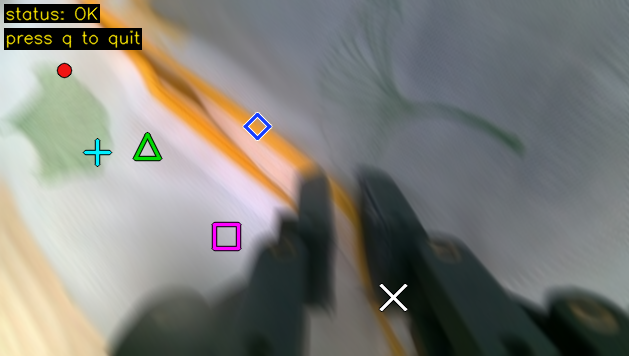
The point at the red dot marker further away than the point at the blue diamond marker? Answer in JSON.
{"result": true}
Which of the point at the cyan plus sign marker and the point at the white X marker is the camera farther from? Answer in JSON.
{"result": "point at the cyan plus sign marker"}
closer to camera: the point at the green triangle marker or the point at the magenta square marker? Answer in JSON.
{"result": "point at the magenta square marker"}
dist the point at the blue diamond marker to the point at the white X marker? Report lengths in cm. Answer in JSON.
{"result_cm": 8.9}
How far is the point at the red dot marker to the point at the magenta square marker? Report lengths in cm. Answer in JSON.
{"result_cm": 13.9}
